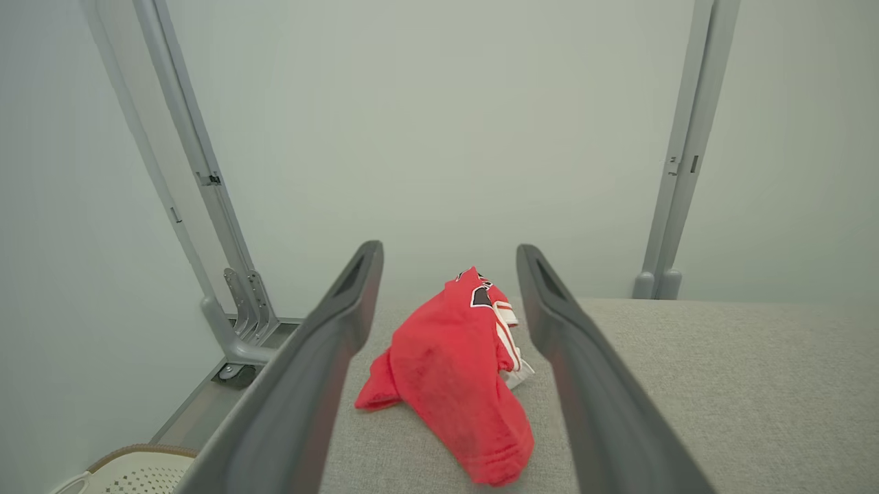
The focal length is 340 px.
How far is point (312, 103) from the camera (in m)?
0.525
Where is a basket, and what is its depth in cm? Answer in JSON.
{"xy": [131, 475], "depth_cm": 49.2}
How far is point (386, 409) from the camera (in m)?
0.320
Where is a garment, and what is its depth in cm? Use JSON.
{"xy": [453, 384], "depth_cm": 26.5}
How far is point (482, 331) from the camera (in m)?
0.278
